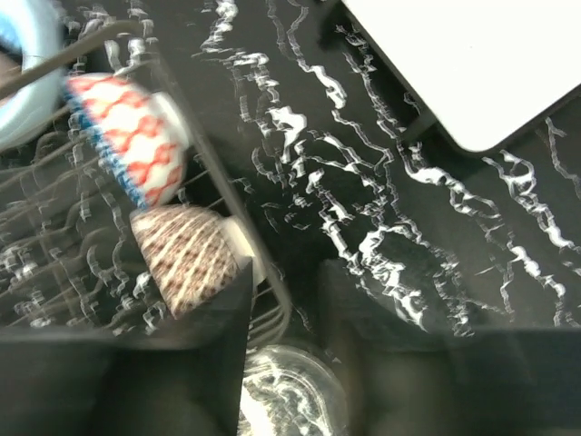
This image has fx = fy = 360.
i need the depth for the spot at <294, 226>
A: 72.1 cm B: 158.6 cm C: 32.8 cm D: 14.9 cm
C
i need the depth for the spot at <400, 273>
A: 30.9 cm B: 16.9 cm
A
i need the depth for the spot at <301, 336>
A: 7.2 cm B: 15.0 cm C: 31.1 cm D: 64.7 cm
C
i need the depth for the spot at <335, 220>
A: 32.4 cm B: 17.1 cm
A
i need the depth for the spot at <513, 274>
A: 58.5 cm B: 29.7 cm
B
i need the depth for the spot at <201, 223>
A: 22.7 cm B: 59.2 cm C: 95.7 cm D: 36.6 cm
A
